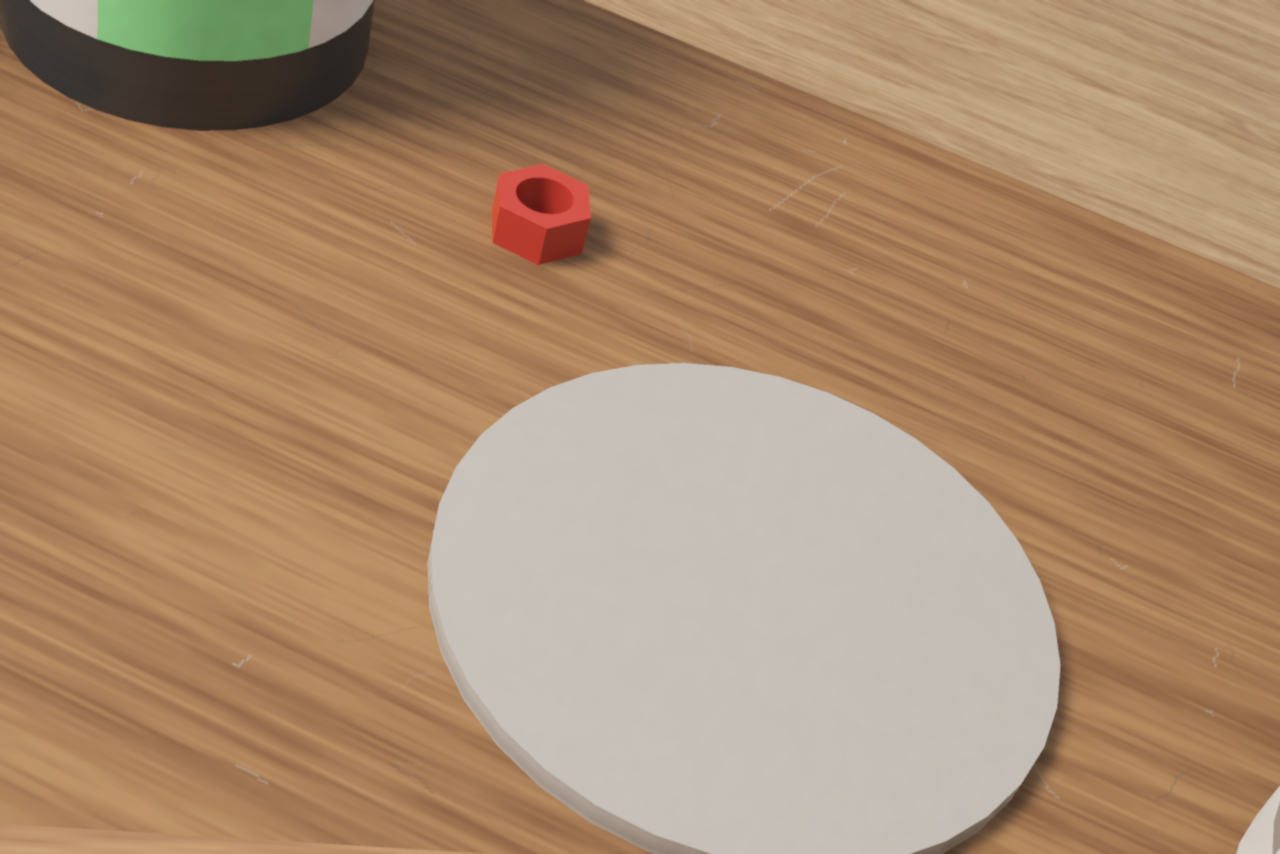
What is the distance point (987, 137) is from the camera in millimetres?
1681

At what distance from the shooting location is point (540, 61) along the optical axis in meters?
0.363

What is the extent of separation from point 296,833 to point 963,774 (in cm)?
9.1

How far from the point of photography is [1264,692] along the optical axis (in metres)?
0.282

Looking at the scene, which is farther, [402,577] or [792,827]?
[402,577]

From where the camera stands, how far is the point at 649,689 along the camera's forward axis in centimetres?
25.1

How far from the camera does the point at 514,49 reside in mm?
364

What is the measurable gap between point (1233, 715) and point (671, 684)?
0.295 ft

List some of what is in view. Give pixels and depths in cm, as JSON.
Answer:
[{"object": "nut", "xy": [540, 214], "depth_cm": 31.4}]

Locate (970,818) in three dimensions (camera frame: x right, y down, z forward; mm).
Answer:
(45, 53, 247)

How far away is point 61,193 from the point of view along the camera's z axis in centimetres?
30.4

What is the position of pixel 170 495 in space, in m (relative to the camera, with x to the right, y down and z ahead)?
(-0.068, 0.010, 0.262)

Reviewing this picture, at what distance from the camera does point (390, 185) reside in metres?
0.325

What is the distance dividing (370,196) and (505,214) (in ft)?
0.085

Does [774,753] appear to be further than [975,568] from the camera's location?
No

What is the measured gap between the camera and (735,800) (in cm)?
24.1

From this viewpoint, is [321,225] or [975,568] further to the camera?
[321,225]

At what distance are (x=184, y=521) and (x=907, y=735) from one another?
10.7 centimetres
